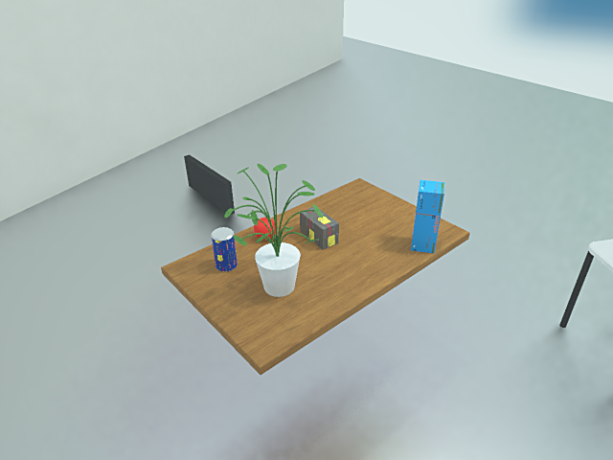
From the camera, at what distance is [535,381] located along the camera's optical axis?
6.624ft

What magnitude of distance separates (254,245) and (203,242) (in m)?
1.356

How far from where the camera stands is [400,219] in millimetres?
1693

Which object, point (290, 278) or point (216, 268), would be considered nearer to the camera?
point (290, 278)

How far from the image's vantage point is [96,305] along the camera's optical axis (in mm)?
2433

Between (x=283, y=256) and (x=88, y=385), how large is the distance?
4.027ft

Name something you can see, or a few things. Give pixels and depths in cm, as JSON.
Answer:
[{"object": "can", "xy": [224, 249], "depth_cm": 141.9}, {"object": "box", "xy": [319, 228], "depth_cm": 152.5}]

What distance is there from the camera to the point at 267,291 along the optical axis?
1.379m

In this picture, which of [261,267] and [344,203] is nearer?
[261,267]

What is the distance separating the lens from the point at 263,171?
3.795 feet

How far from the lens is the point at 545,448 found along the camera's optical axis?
1778mm

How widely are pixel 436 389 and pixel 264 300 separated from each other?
1.009 metres

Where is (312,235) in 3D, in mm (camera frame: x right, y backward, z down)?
(20, -1576, 17)

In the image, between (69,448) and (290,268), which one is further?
(69,448)

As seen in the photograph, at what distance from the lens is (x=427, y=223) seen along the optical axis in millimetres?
1477

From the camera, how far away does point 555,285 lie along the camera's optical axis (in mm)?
2516

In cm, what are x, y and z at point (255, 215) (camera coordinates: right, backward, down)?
(-13.7, -131.3, -4.0)

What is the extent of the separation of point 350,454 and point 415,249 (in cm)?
80.3
